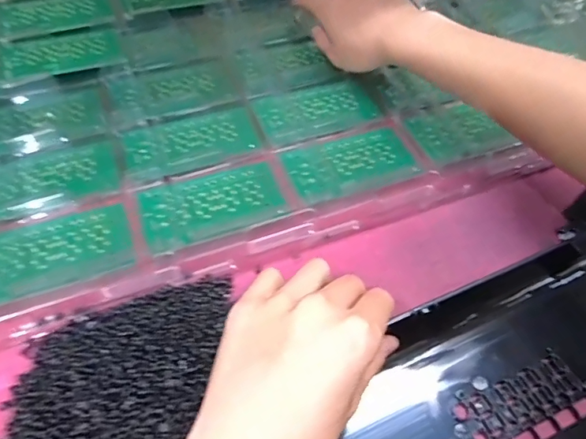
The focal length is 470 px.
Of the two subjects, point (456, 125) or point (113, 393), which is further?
point (456, 125)

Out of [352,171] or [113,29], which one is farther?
[113,29]

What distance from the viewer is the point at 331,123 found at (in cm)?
41.0

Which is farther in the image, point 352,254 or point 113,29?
point 113,29

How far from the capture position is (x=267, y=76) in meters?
0.441

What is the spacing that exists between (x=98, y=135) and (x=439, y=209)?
289 millimetres

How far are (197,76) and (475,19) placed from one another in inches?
11.88

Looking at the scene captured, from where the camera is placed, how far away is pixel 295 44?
0.472 meters

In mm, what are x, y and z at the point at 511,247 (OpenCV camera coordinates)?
(167, 21, 357)

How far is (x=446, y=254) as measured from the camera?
352 mm

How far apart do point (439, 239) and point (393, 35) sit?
0.542 ft

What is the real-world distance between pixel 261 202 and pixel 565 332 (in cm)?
27.5

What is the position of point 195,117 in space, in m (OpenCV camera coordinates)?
(-0.086, -0.091, 0.410)

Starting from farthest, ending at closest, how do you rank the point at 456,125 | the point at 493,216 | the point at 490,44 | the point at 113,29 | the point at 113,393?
the point at 113,29 → the point at 456,125 → the point at 493,216 → the point at 490,44 → the point at 113,393

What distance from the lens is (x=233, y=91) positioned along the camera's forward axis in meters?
0.428

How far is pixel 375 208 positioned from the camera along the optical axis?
34.7 centimetres

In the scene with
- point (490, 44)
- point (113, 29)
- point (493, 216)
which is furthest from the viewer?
point (113, 29)

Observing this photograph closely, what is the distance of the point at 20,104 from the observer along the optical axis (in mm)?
407

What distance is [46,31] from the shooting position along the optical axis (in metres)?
0.451

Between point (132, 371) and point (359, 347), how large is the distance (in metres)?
0.139

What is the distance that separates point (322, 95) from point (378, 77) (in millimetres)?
61

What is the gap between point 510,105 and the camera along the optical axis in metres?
0.308

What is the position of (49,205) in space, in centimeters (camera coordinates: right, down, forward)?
(-18.3, -1.1, 35.5)
